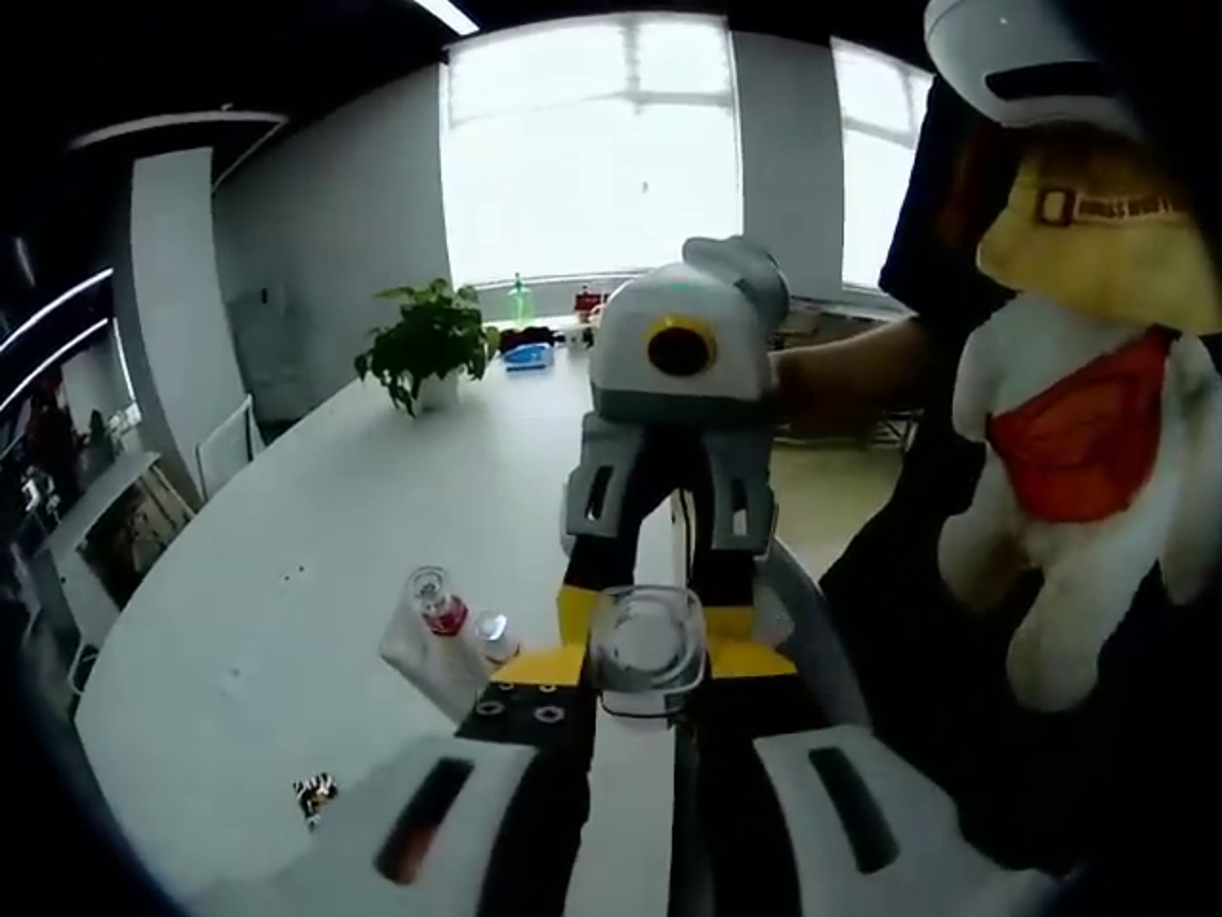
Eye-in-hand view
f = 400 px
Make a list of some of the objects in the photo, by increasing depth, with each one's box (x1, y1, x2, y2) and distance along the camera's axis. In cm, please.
1. green potted plant: [355, 279, 489, 416]; 87.8 cm
2. green bottle: [510, 273, 535, 327]; 172.5 cm

